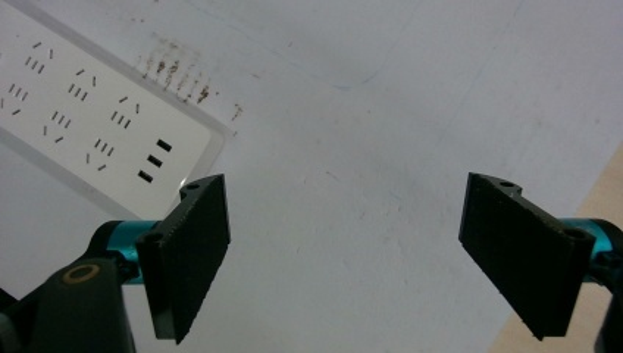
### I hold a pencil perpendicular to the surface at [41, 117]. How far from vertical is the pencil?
2°

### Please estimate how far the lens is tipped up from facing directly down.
3°

